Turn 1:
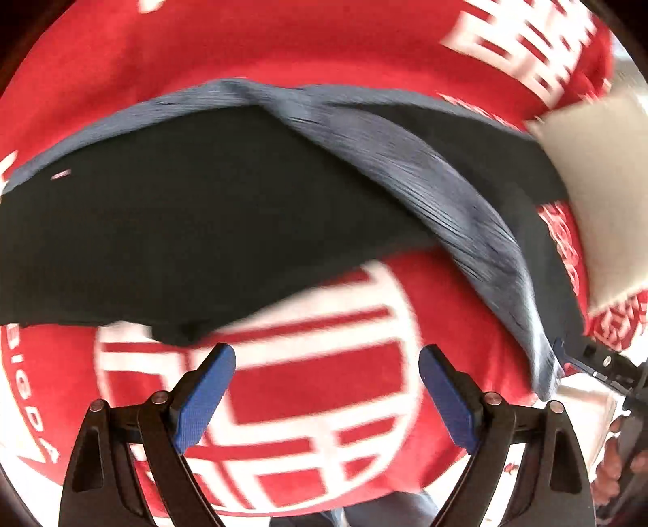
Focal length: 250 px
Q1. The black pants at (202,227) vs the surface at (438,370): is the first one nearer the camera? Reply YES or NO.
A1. NO

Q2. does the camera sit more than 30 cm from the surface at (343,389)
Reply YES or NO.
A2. NO

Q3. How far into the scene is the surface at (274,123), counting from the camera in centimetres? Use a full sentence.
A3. The camera's distance to the surface at (274,123) comes out to 16.7 cm.

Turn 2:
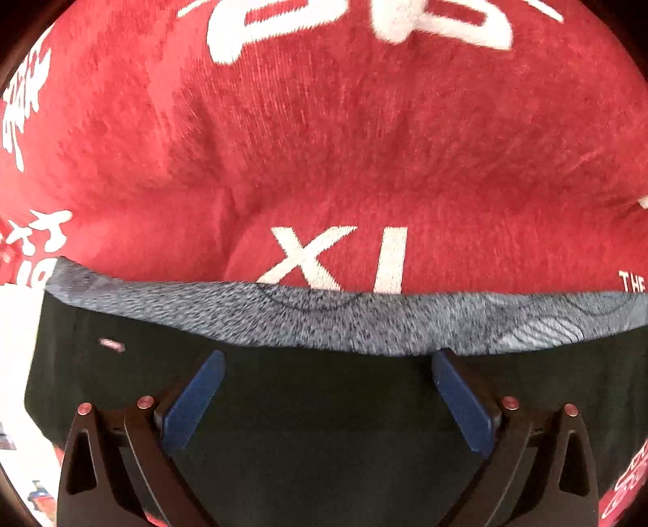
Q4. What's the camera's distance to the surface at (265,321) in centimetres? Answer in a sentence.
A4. The surface at (265,321) appears at a camera distance of 15.0 cm.

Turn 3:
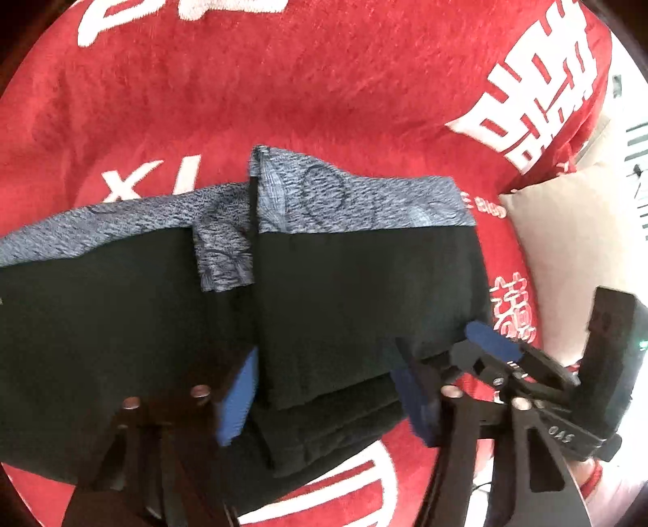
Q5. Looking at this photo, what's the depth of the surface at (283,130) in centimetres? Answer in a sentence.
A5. The surface at (283,130) has a depth from the camera of 19.5 cm.

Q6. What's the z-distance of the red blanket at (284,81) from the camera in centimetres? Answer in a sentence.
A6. Along the camera's viewing axis, the red blanket at (284,81) is 14.3 cm out.

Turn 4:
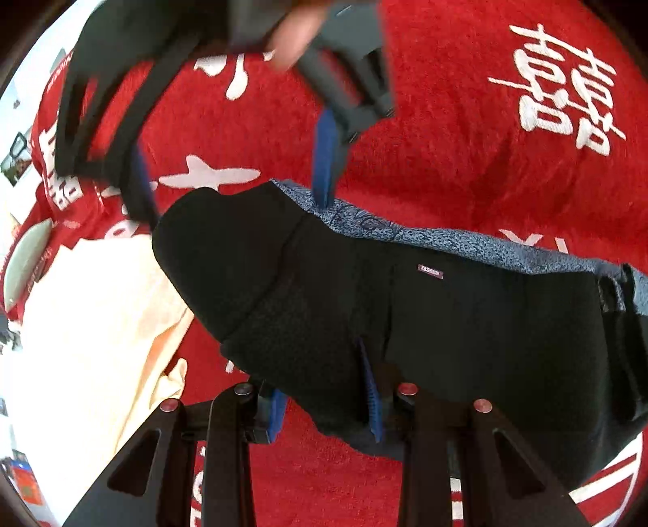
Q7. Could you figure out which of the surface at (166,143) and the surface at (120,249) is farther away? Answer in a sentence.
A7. Of the surface at (166,143) and the surface at (120,249), the more distant from the viewpoint is the surface at (120,249).

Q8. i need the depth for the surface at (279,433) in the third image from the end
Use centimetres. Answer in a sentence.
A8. Along the camera's viewing axis, the surface at (279,433) in the third image from the end is 11.8 cm out.

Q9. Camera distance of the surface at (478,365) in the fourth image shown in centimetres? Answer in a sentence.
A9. The distance from the camera to the surface at (478,365) in the fourth image shown is 17.6 cm.

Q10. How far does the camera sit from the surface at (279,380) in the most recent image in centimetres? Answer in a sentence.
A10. The camera sees the surface at (279,380) in the most recent image at a depth of 8.1 cm.

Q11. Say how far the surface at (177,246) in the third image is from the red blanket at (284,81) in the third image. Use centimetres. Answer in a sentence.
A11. Measured point to point, the surface at (177,246) in the third image and the red blanket at (284,81) in the third image are 14.0 cm apart.

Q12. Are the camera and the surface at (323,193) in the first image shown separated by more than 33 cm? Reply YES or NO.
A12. NO

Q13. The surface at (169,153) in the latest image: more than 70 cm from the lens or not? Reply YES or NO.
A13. NO

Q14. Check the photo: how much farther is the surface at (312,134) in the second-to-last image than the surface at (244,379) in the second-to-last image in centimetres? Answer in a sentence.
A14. The difference in camera distance, the surface at (312,134) in the second-to-last image minus the surface at (244,379) in the second-to-last image, is 12.6 cm.

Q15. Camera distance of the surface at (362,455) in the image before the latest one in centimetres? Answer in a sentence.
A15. The surface at (362,455) in the image before the latest one has a depth from the camera of 15.4 cm.

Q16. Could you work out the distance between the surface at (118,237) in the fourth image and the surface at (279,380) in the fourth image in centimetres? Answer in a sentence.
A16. The estimated distance from the surface at (279,380) in the fourth image to the surface at (118,237) in the fourth image is 59.6 cm.

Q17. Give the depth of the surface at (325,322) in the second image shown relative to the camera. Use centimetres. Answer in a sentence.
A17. The camera's distance to the surface at (325,322) in the second image shown comes out to 14.4 cm.

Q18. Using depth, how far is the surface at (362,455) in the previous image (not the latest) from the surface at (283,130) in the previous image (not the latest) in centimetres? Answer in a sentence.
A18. A string stretched from the surface at (362,455) in the previous image (not the latest) to the surface at (283,130) in the previous image (not the latest) would measure 27.9 cm.

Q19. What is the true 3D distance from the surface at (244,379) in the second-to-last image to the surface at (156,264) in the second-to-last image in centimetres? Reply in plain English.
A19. Straight-line distance, the surface at (244,379) in the second-to-last image to the surface at (156,264) in the second-to-last image: 9.1 cm.

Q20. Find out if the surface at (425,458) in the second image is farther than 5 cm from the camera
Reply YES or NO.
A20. YES

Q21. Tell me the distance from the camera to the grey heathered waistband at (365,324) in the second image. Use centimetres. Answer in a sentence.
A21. Measured from the camera, the grey heathered waistband at (365,324) in the second image is 13.9 cm away.

